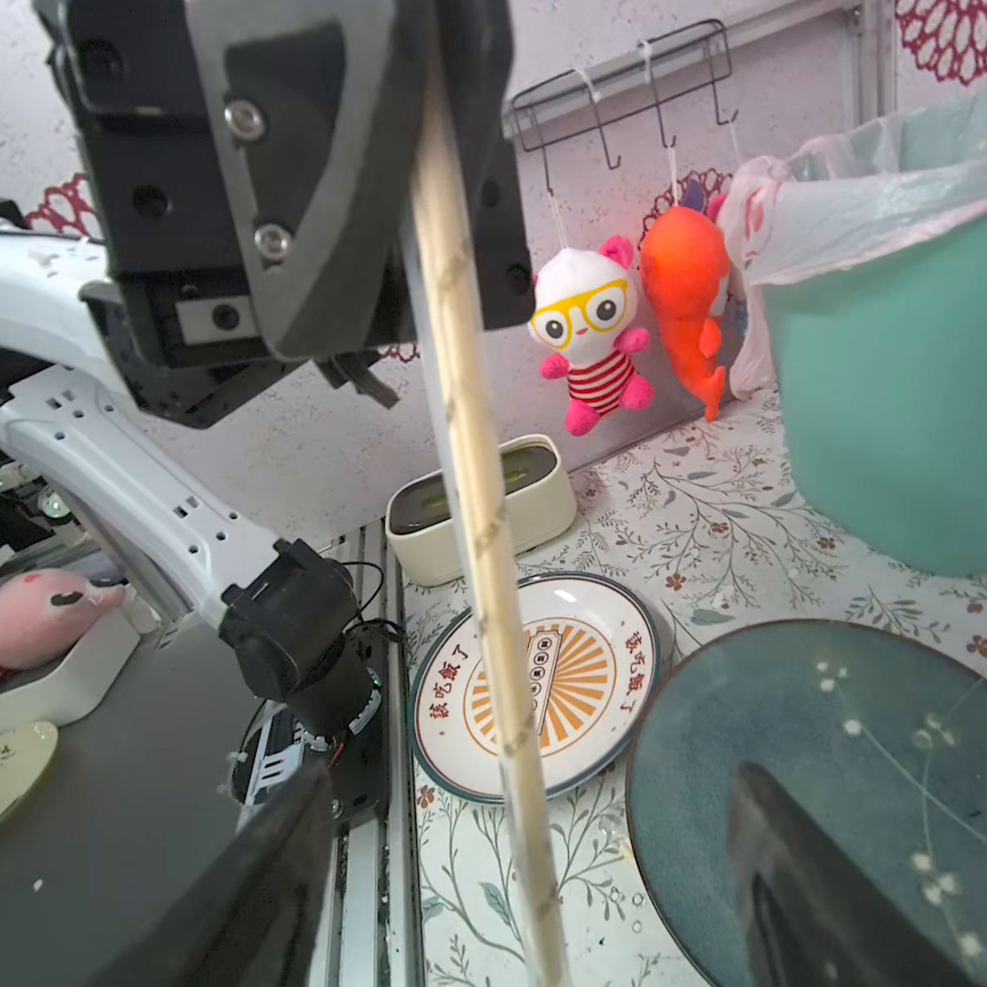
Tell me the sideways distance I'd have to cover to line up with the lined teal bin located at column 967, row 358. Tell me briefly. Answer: Probably 24 cm right.
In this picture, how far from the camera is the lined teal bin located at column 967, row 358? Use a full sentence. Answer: The lined teal bin located at column 967, row 358 sits about 31 cm away.
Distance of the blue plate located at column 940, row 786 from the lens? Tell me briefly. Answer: Depth: 29 cm.
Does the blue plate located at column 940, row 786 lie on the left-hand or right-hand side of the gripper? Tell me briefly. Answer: Confirmed: right.
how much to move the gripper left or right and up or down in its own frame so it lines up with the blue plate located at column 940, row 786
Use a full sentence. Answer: It's 21 cm right and 17 cm down in the gripper's frame.
